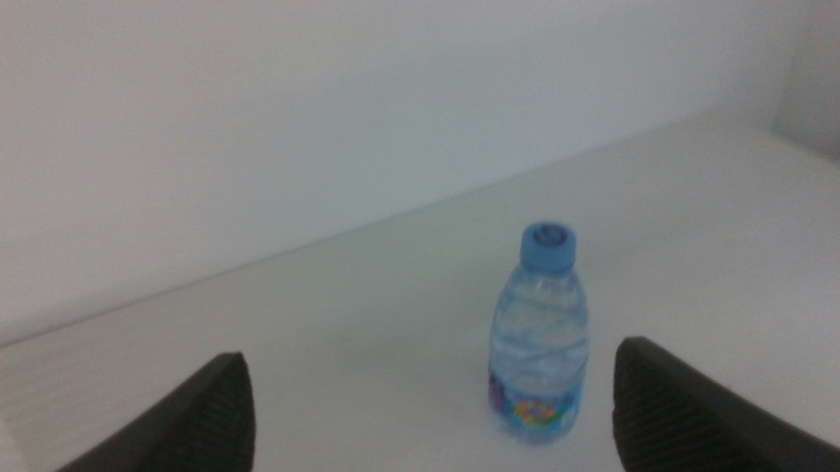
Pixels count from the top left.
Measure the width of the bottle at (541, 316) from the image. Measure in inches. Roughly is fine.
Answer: About 2 inches across.
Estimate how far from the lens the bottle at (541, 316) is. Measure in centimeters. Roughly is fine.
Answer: It's 34 centimeters away.
